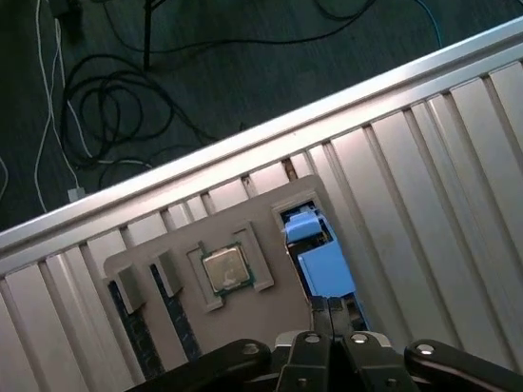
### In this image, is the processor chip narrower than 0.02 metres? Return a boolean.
False

